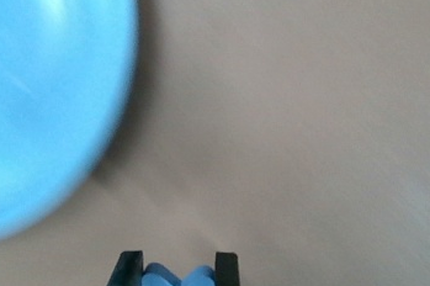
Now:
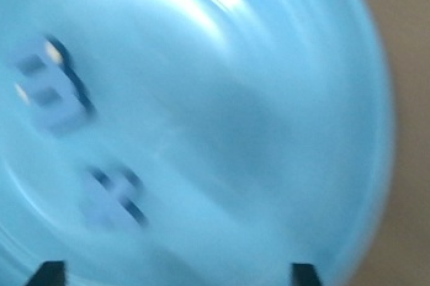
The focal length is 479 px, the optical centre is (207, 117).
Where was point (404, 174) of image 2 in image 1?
[167, 81]
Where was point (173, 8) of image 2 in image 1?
out of view
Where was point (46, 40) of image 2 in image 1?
out of view
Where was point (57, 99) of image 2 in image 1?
out of view
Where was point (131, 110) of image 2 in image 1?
out of view
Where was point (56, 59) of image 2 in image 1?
out of view
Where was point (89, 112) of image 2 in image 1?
out of view
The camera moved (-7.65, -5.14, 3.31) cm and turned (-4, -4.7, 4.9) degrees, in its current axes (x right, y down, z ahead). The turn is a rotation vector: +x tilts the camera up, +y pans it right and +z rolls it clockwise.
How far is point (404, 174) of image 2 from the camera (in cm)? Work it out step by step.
Same point in image 1: (167, 81)
Lens distortion: small
Without the rotation = (167, 81) rotated by (4, 4.7, -4.9) degrees = (202, 49)
Disparity in x = 202 - 404 = -202 px
Pixels from centre = 202 - 207 = -5 px
Depth = (focal length * move right - pixels from centre * move ahead) / disparity = (479 * (-7.65) - (-5) * 3.31) / (-202) = (-3664.35 - (-16.55)) / (-202) = -3647.8 / (-202) = 18.1 cm
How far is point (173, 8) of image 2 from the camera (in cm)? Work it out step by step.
Same point in image 1: out of view, so can't triangulate
Depth ~ 17.7 cm
